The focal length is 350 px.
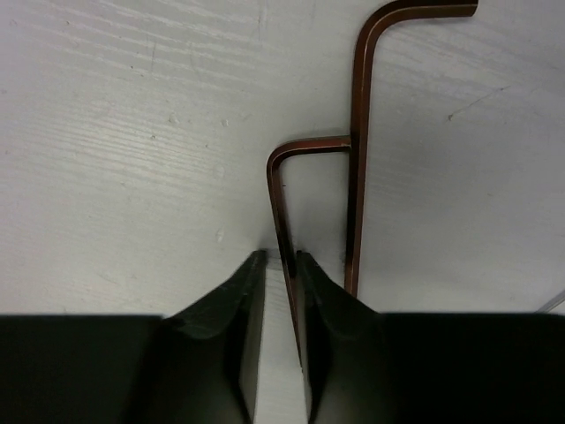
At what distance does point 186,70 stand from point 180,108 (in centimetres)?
1.3

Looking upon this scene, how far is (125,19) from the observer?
106 millimetres

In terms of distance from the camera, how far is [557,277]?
146 mm

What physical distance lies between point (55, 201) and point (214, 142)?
72 millimetres

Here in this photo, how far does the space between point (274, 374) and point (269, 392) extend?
0.02m

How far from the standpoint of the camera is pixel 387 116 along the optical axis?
11.7 cm

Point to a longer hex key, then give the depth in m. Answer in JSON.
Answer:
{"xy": [356, 159], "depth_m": 0.123}

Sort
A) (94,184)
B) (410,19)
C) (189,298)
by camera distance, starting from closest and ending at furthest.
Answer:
(410,19)
(94,184)
(189,298)

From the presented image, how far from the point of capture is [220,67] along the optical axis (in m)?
0.11

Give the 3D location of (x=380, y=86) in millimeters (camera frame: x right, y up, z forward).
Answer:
(33, 40, 113)

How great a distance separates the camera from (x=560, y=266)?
0.14 m

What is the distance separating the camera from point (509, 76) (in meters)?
0.11

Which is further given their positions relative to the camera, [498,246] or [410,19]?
[498,246]

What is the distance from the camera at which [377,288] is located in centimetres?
15.3

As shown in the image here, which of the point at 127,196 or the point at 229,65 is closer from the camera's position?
the point at 229,65

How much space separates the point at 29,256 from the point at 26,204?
28 mm

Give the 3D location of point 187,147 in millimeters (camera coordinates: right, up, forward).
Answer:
(-33, 23, 126)

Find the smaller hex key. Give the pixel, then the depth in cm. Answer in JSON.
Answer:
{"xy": [305, 146], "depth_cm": 12.2}

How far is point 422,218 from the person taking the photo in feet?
0.44
